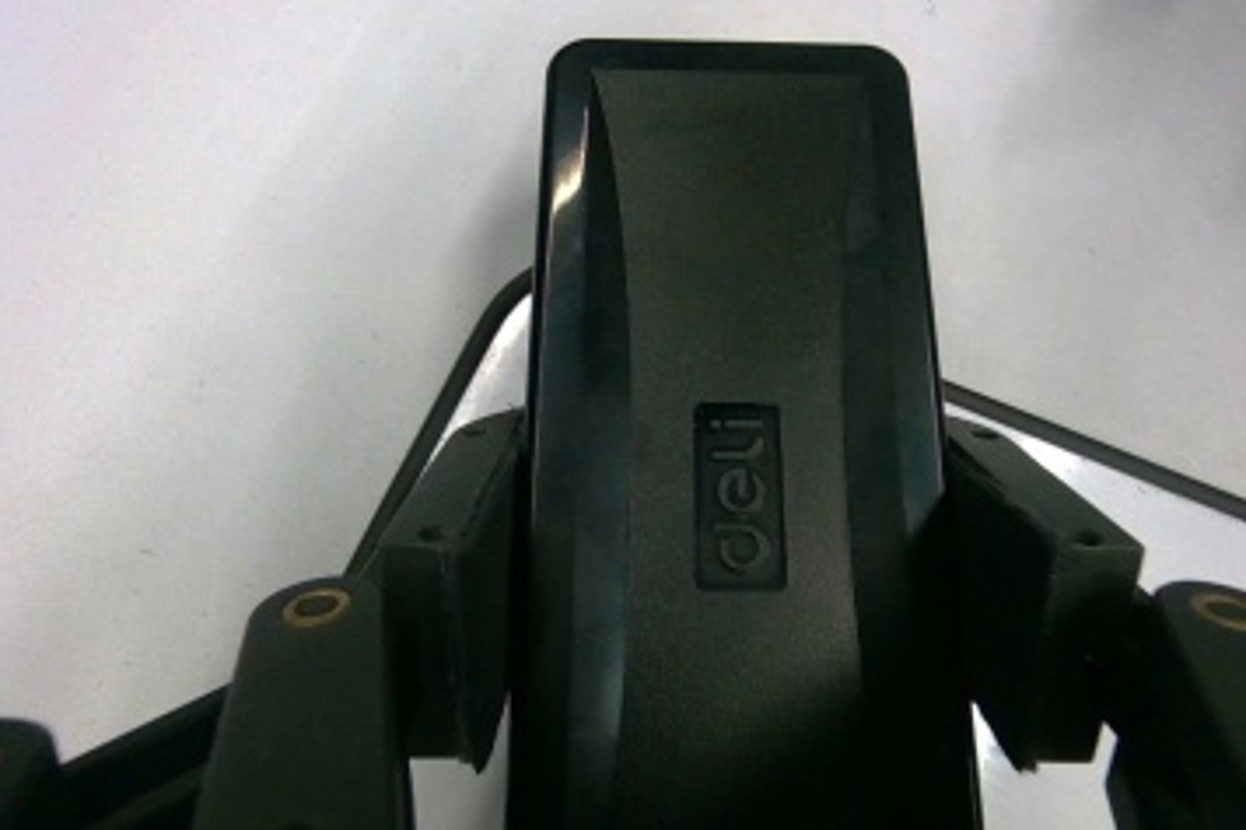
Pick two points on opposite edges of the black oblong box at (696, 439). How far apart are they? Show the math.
Real span ≈ 4.3 cm
Edges: (530, 439), (939, 439)
Apparent span = 939 − 530 = 409 px
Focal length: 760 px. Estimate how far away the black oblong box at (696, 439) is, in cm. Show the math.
Distance = focal length × real span / apparent span = 760 × 4.3 / 409 = 8.0 cm
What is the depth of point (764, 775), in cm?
7.1
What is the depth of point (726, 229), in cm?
8.5
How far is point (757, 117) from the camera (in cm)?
8.9
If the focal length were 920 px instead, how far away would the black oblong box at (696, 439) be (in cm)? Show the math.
Distance = focal length × real span / apparent span = 920 × 4.3 / 409 = 9.7 cm
